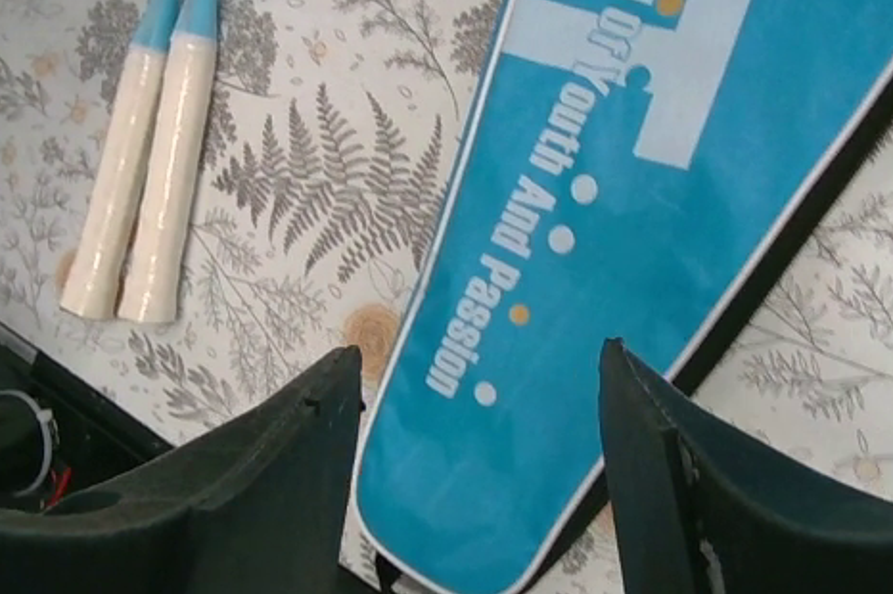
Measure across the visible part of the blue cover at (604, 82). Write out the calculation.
Real span ~ 15.3 cm
Endpoints: (505, 10), (786, 214)
Span in pixels = sqrt((786 - 505)**2 + (214 - 10)**2) = 347 px
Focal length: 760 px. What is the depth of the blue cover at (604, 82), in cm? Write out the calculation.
Distance = focal length * real span / span in pixels = 760 * 15.3 / 347 = 33.5 cm
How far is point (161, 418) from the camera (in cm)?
43.9
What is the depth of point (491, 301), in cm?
34.0
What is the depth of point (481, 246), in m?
0.342
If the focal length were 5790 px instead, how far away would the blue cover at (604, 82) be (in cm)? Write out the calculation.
Distance = focal length * real span / span in pixels = 5790 * 15.3 / 347 = 255.3 cm
